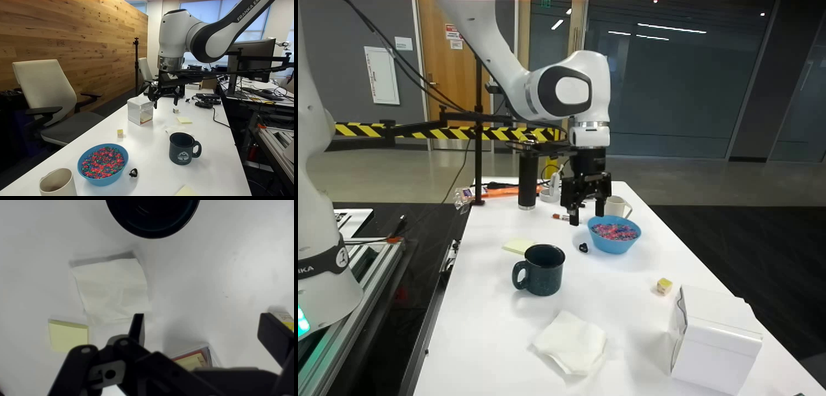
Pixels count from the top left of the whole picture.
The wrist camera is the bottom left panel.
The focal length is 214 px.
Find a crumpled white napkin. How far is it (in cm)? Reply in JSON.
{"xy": [112, 287], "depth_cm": 38.9}
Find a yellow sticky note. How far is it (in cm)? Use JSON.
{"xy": [68, 336], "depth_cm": 45.5}
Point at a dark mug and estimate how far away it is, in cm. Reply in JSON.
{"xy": [152, 234], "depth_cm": 24.6}
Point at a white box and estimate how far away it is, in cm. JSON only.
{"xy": [208, 357], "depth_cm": 43.0}
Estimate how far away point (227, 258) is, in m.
0.358
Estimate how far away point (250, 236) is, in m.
0.338
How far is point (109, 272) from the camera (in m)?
0.372
